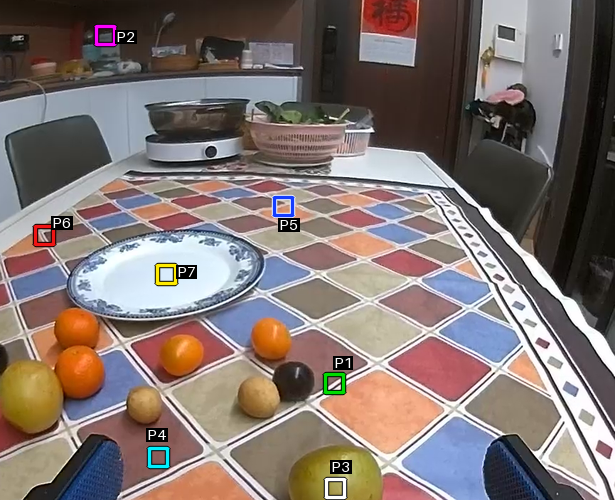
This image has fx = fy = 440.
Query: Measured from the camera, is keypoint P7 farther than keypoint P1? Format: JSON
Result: {"result": true}
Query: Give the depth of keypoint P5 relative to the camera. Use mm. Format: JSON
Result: {"result_mm": 716}
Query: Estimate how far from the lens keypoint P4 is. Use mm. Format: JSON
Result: {"result_mm": 239}
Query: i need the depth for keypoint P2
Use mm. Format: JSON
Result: {"result_mm": 2192}
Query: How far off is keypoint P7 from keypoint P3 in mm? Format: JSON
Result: {"result_mm": 337}
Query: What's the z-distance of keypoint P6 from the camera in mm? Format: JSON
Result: {"result_mm": 586}
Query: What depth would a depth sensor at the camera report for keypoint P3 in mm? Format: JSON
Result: {"result_mm": 185}
